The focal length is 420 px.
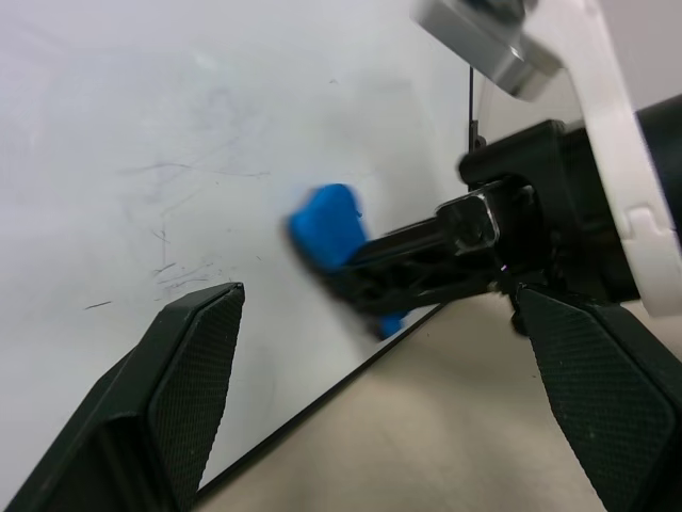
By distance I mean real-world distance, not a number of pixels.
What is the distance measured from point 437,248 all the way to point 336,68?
0.314 feet

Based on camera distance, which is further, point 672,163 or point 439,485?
point 439,485

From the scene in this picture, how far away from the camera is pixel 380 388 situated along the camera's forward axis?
0.722 ft

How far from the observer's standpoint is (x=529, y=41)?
0.102 m

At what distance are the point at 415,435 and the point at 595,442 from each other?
0.422 feet

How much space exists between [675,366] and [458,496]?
0.417 feet

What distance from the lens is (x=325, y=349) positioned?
195 mm

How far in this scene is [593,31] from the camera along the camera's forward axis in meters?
0.093

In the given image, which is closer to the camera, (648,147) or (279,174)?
(648,147)

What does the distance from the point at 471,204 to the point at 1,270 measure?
0.121 meters

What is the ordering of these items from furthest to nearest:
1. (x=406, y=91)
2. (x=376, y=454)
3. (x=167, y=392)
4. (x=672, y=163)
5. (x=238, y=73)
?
(x=406, y=91), (x=376, y=454), (x=238, y=73), (x=672, y=163), (x=167, y=392)

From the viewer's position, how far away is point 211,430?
3.22 inches

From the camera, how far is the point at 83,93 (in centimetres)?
11.2

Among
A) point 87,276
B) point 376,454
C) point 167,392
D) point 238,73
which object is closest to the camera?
point 167,392

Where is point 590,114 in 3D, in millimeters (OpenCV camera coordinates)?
(59, -34, 98)

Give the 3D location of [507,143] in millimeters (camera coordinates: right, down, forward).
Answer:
(47, -32, 117)

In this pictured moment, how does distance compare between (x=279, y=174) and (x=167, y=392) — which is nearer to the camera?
(x=167, y=392)

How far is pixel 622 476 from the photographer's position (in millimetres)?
67

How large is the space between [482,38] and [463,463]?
0.162 metres

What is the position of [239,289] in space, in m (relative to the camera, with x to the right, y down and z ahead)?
(-0.025, 0.008, 0.102)

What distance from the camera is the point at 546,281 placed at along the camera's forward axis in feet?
0.405

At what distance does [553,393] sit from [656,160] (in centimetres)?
5.9

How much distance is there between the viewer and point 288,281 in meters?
0.173
